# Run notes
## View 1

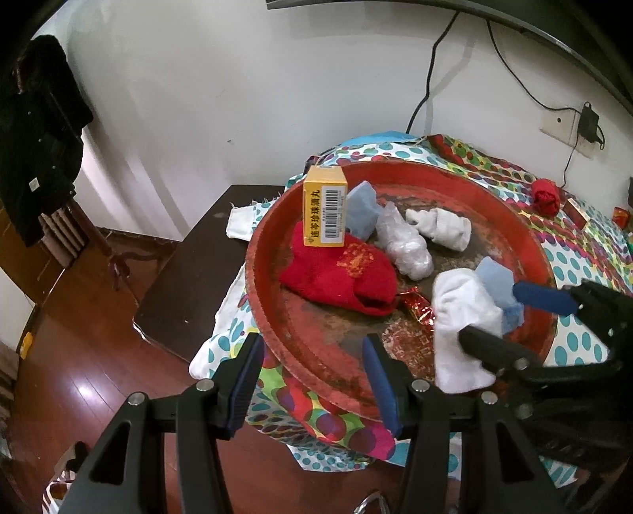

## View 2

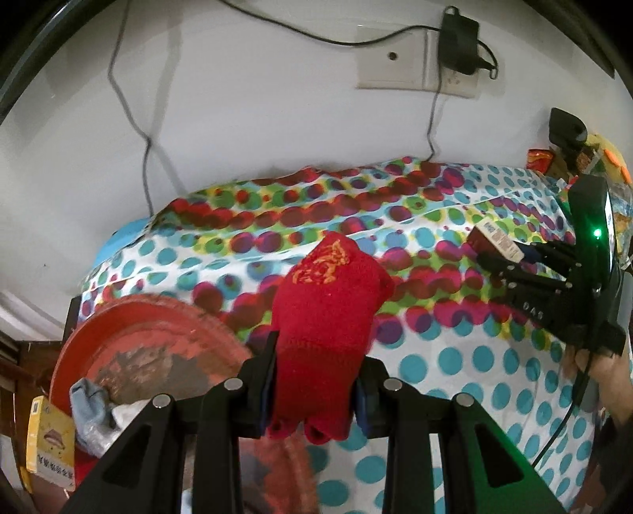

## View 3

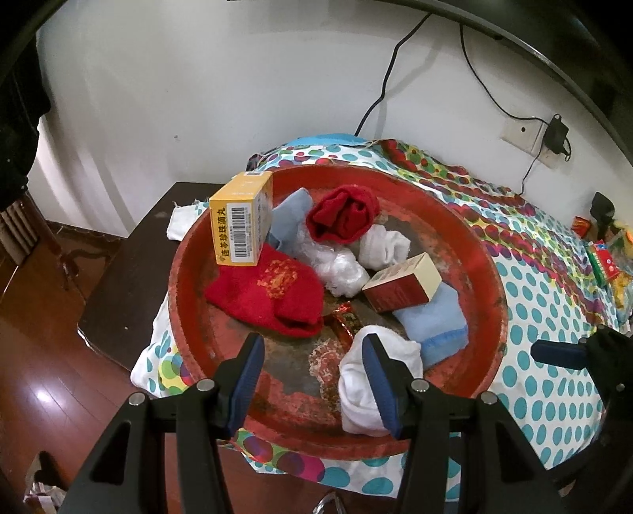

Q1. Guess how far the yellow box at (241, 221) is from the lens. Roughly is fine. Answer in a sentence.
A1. Looking through the camera, the yellow box at (241, 221) is about 147 mm away.

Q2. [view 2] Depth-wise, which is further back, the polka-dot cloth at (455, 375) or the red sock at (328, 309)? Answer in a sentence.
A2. Of the two, the polka-dot cloth at (455, 375) and the red sock at (328, 309), the farther is the polka-dot cloth.

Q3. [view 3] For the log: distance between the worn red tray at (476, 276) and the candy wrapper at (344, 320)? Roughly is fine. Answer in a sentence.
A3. Going straight from the worn red tray at (476, 276) to the candy wrapper at (344, 320) covers 173 mm.

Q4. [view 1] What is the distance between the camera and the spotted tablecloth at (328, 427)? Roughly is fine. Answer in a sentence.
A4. Relative to the camera, the spotted tablecloth at (328, 427) sits at a depth of 158 mm.

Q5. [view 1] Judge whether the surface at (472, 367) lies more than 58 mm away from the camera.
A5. Yep

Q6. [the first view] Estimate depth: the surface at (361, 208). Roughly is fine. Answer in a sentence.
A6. The camera sees the surface at (361, 208) at a depth of 242 mm.

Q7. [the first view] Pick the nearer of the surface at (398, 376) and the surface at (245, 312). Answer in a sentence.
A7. Of the two, the surface at (398, 376) and the surface at (245, 312), the one nearest the camera is the surface at (398, 376).

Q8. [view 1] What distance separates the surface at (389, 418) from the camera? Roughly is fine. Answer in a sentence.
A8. The surface at (389, 418) is at a depth of 70 mm.

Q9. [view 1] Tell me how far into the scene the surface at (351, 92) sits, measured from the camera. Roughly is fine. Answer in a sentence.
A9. The image puts the surface at (351, 92) at a depth of 379 mm.

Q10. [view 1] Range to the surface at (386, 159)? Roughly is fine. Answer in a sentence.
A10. Measured from the camera, the surface at (386, 159) is 310 mm away.

